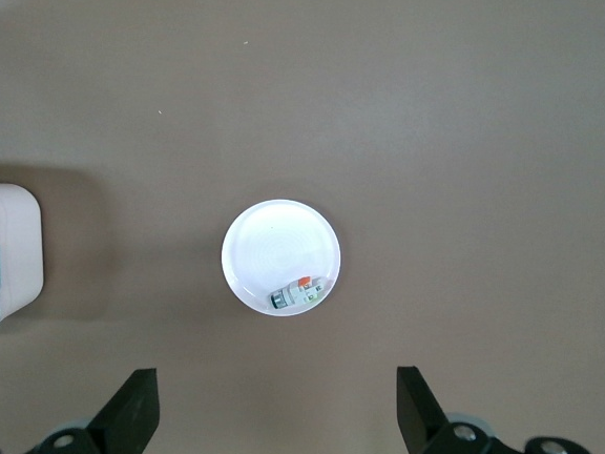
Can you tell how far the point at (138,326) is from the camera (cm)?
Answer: About 67.0 cm from the camera.
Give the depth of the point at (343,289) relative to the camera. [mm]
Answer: About 651 mm.
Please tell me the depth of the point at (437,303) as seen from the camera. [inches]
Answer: Close to 25.6 in.
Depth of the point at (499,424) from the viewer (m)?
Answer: Depth: 0.677 m.
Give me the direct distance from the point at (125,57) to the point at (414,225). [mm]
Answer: 510 mm
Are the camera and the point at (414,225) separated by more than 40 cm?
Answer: Yes.
